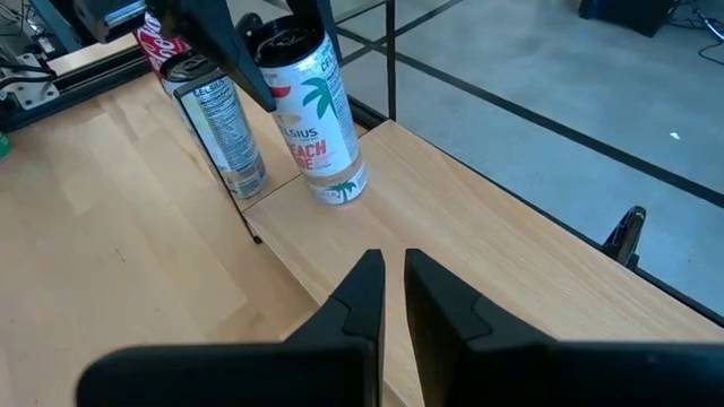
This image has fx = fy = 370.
How far across, left or right, is the white can from the jaws, in meters? Answer: left 0.040
In the eye-in-hand camera, how far vertically is the white can from the gripper's approach line, in meters? Answer: up 0.028
Along the approach direction, how far is the white can past the fingertips, in meters? Just the number. Answer: 0.161
